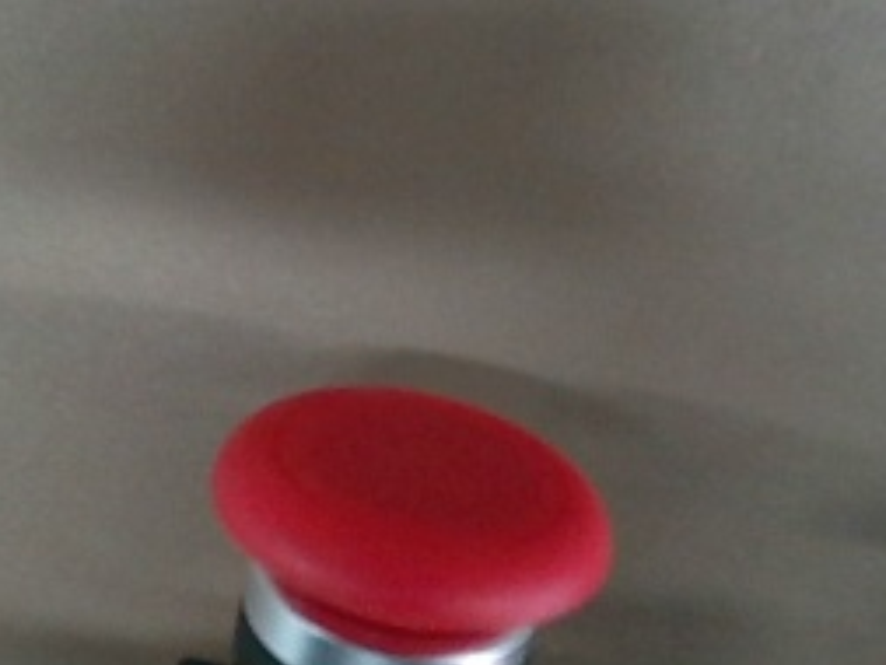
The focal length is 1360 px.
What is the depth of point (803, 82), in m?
0.155
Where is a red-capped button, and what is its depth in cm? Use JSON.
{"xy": [425, 526], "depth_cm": 12.3}
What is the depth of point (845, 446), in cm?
16.8
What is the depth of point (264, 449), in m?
0.130
